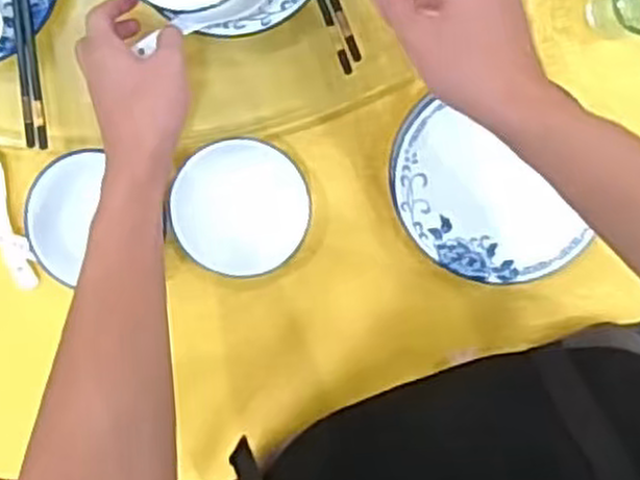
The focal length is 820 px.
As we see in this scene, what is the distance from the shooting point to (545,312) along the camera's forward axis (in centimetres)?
72.3

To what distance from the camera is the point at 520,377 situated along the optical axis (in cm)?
62.4

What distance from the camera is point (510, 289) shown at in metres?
0.719

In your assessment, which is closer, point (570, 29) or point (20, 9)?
point (20, 9)

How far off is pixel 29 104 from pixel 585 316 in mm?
481

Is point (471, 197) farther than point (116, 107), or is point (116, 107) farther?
point (471, 197)

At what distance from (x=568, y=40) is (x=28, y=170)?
18.07 inches

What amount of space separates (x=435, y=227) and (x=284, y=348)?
163 mm

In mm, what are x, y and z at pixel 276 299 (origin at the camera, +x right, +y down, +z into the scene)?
(-40, 49, 712)

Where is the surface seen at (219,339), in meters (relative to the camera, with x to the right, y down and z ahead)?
(-0.090, 0.086, 0.722)

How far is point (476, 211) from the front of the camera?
2.255ft

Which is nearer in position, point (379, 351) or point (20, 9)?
point (20, 9)

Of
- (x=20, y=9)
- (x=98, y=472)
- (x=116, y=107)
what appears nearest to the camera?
(x=98, y=472)

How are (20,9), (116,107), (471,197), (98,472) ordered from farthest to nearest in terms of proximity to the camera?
(471,197)
(20,9)
(116,107)
(98,472)

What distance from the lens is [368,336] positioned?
2.346 ft

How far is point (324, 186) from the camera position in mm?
696

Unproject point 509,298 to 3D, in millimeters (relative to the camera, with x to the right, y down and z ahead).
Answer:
(151, 45, 719)

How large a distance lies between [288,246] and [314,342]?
9.8 centimetres

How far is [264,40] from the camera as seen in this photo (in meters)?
0.660

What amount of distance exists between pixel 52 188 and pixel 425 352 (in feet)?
1.109

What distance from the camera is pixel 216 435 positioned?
2.380ft

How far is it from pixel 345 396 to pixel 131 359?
0.298 meters

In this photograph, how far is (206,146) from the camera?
65.1 cm
